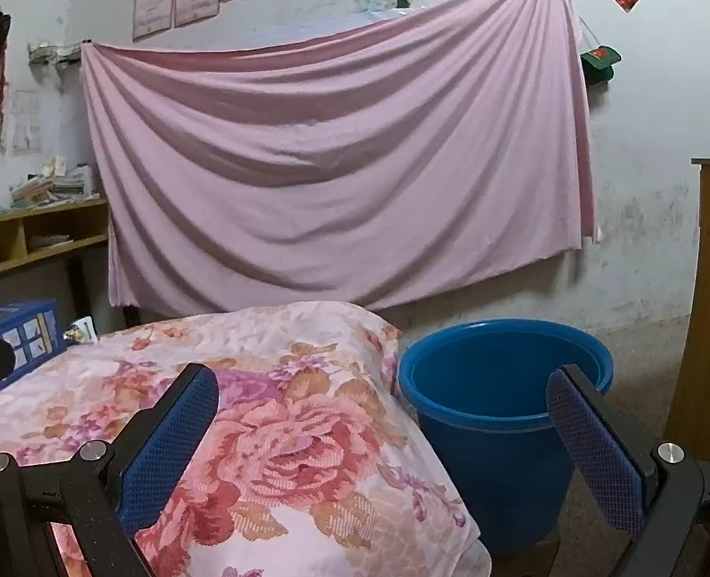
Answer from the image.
From pixel (161,491) to the blue plastic bucket at pixel (501,390) it is 0.567 meters.
Measured in 3D, the distance from pixel (528,496) to pixel (123,458) is 0.450 meters.
Comparing pixel (221,563) with the blue plastic bucket at pixel (501,390), the object at greater depth is the blue plastic bucket at pixel (501,390).
Pixel (161,491) lies at roughly 0.075 meters from the camera.
Pixel (123,458) lies at roughly 0.067 meters from the camera.
